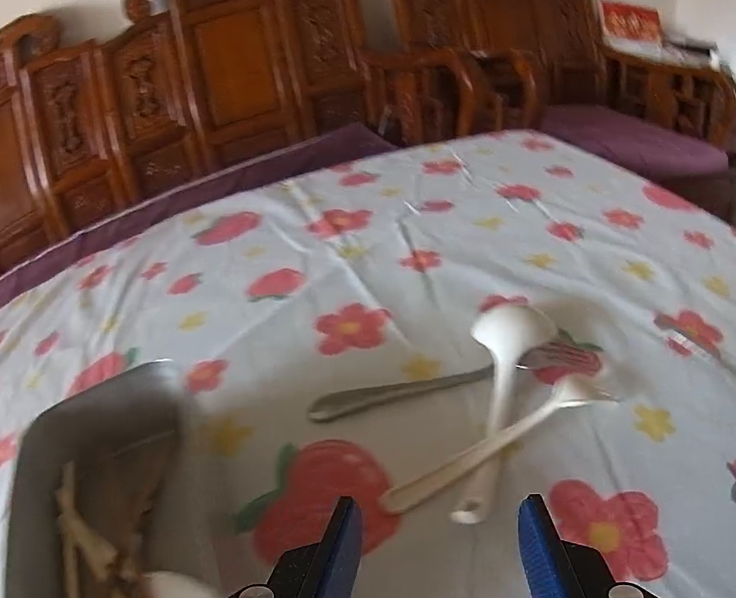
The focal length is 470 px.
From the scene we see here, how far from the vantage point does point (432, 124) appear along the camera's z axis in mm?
901

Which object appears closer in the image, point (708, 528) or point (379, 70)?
point (708, 528)

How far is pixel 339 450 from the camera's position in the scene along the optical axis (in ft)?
0.801

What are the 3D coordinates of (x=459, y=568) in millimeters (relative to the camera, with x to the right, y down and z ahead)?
(38, 117, 177)

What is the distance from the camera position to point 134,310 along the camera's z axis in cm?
41.4

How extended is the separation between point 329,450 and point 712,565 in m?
0.208

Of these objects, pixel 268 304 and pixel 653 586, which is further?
pixel 268 304

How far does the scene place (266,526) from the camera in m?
0.210

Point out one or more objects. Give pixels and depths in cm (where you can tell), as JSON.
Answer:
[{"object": "white plastic fork", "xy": [494, 444], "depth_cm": 22.6}, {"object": "metal tray", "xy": [39, 451]}, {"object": "white ladle spoon", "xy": [502, 346], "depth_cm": 26.3}, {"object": "metal fork", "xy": [382, 395], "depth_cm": 27.1}]

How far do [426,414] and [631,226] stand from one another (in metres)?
0.310

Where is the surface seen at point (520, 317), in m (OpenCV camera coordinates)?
(0.092, 0.010, 0.275)

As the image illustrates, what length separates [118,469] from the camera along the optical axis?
254 millimetres

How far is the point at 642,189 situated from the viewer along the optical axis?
1.610ft

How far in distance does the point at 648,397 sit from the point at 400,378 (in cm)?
15.2

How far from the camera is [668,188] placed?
2.869 ft

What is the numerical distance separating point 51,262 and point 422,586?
3.648 feet

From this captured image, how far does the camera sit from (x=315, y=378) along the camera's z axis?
293 mm

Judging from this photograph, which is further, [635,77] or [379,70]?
[635,77]
